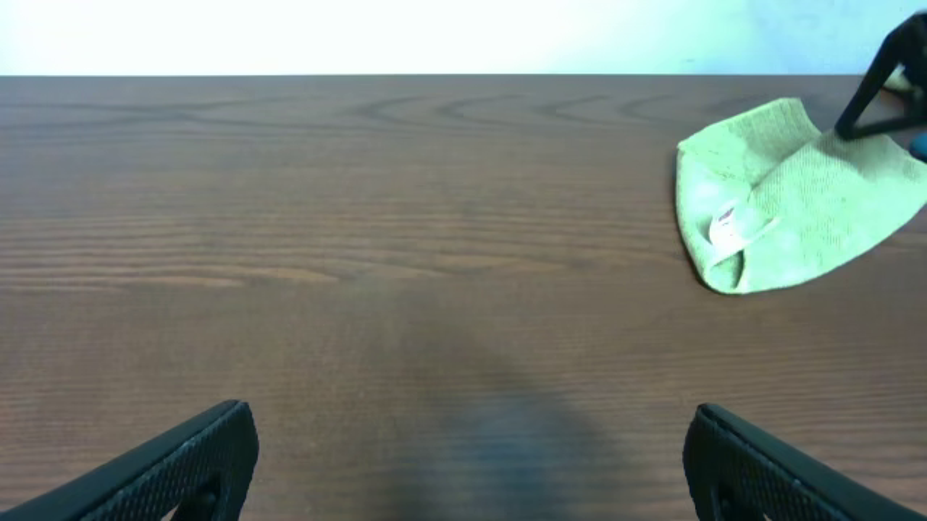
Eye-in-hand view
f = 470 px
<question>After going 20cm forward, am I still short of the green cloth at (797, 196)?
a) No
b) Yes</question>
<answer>b</answer>
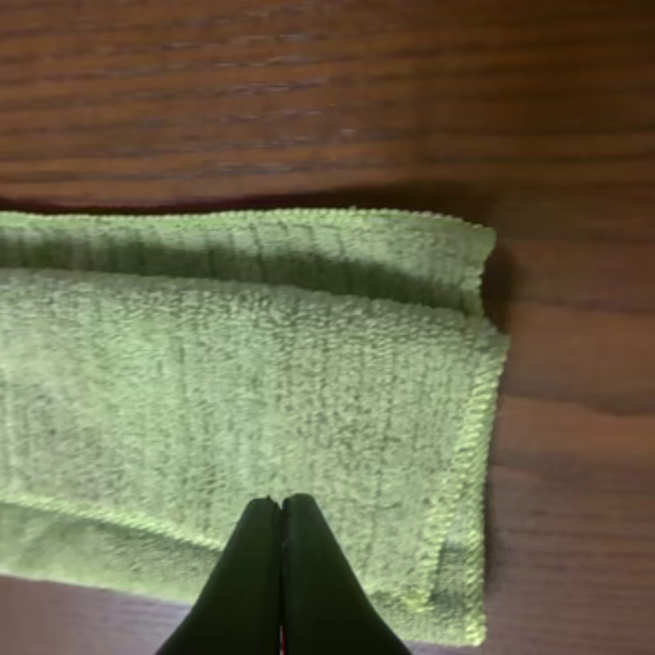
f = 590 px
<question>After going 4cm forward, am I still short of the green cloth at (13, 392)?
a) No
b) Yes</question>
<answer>b</answer>
